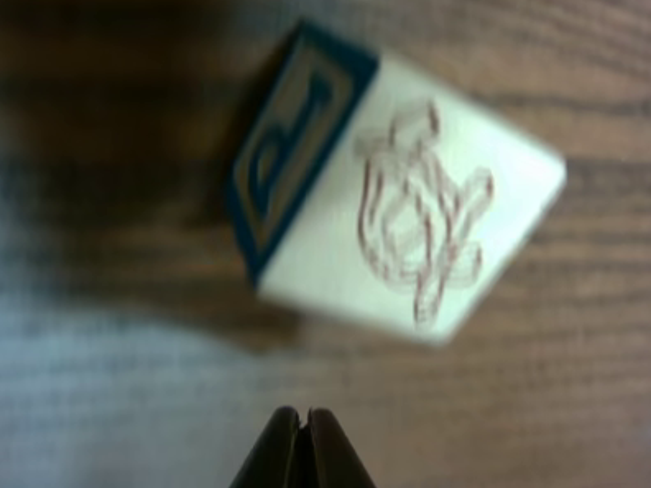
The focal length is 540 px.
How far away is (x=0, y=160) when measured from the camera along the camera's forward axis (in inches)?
2.94

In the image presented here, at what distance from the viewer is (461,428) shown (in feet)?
0.473

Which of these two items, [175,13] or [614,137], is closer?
[175,13]

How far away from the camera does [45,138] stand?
0.075m

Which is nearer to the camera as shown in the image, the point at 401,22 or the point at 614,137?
the point at 401,22

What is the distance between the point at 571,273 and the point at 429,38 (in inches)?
2.73

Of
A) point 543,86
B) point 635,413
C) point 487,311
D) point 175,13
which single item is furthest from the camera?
point 635,413

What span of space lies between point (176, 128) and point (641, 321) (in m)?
0.130

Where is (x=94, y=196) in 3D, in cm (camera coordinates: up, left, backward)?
(0.7, 3.6, -8.2)

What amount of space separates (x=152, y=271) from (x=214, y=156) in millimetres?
24

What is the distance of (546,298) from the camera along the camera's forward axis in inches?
5.03

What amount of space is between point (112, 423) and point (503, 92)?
9.8 cm

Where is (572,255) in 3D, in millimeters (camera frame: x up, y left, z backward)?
(-3, -56, -123)

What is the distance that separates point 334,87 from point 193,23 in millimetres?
22

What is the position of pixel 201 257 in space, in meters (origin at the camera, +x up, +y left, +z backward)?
(-0.002, 0.022, -0.093)

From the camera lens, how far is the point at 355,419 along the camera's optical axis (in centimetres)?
12.9

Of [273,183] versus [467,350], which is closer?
[273,183]

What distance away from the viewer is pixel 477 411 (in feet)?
0.467

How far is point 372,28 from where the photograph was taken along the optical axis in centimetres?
8.2

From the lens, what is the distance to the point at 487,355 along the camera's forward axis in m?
0.132

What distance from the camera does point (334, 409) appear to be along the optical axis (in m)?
0.125

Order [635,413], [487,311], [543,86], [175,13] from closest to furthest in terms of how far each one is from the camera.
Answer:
[175,13] < [543,86] < [487,311] < [635,413]
